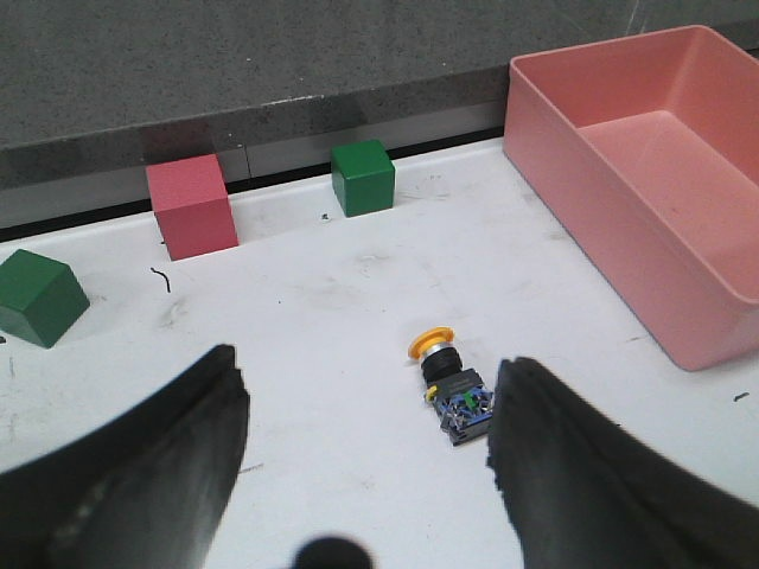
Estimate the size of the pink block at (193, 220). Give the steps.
Real size: about 8.2 cm
Opposite edges: (181, 160), (201, 253)
Size in pixels = sqrt((201 - 181)^2 + (253 - 160)^2) = 95 px
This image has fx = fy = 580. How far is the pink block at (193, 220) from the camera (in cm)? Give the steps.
Distance = focal length * real size / size in pixels = 580 * 8.2 / 95 = 50.1 cm
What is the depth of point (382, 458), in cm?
39.7
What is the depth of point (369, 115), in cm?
55.8
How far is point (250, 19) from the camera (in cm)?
61.5
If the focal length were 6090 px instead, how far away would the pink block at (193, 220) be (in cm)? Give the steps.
Distance = focal length * real size / size in pixels = 6090 * 8.2 / 95 = 525.7 cm
